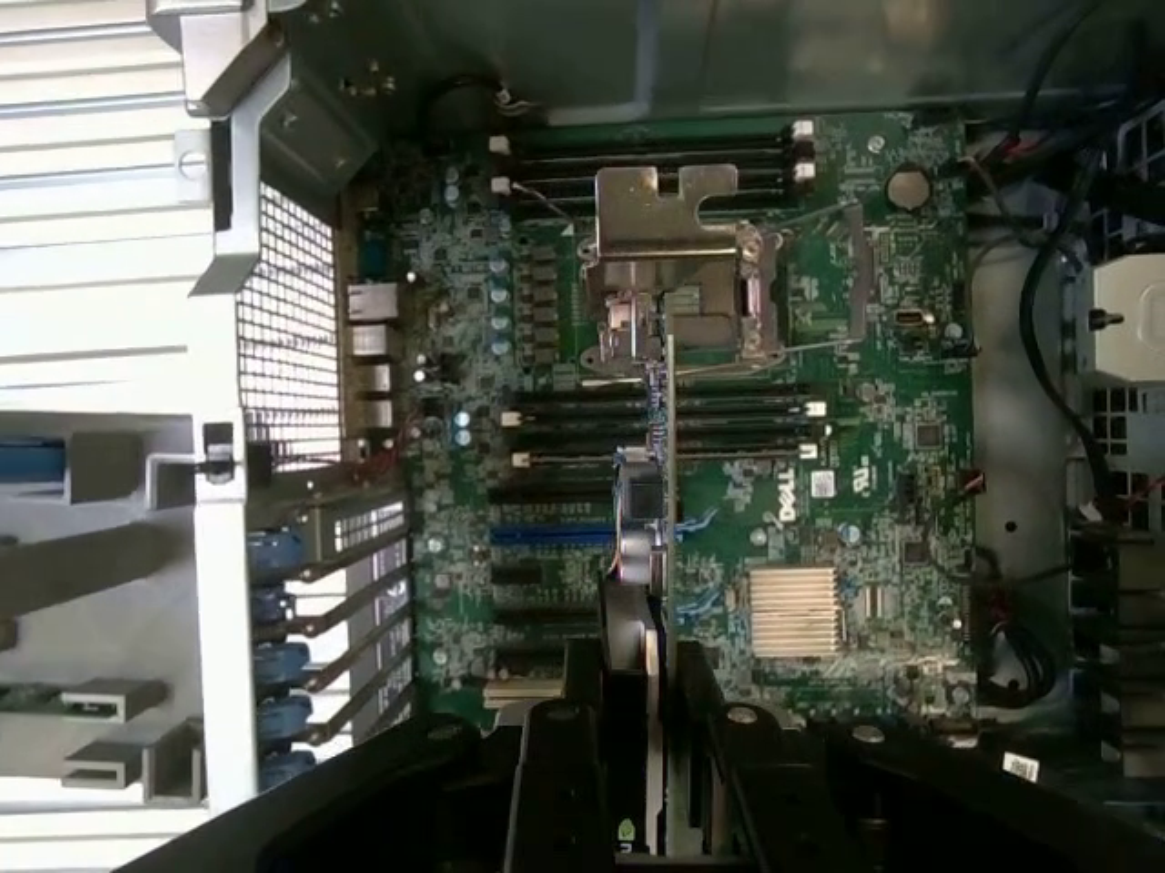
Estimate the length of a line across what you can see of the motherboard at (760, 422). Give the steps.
Physical span ≈ 28.7 cm
Edges: (395, 442), (972, 411)
Span in pixels = √((972 − 395)² + (442 − 411)²) = 578 px
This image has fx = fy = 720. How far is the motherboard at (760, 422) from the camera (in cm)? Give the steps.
Depth = focal length × physical span / span in pixels = 720 × 28.7 / 578 = 35.8 cm
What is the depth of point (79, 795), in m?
0.404
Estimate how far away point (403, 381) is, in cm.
36.6
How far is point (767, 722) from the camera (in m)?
0.106
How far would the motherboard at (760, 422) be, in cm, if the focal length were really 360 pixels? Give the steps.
Depth = focal length × physical span / span in pixels = 360 × 28.7 / 578 = 17.9 cm
